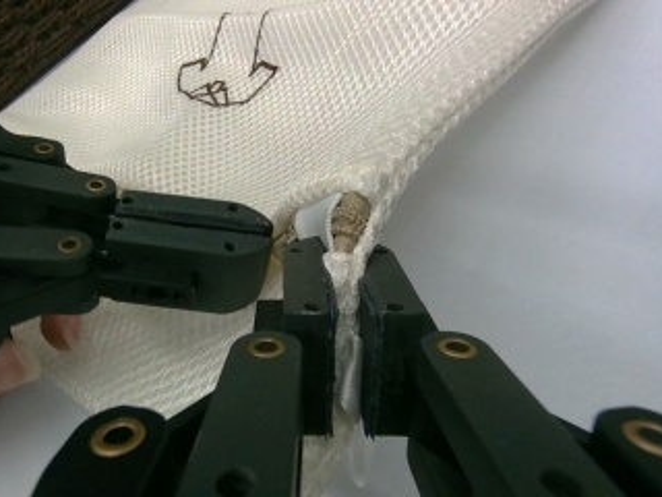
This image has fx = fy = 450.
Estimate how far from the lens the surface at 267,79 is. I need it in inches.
I'd estimate 8.5 inches.
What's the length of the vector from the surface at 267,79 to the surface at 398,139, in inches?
About 4.7 inches apart.
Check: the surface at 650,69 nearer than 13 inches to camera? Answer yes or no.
Yes
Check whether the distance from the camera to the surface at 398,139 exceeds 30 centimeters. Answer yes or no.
No
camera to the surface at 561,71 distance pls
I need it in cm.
Approximately 19.2 centimeters.
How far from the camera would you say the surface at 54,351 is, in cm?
Roughly 16.5 centimeters.
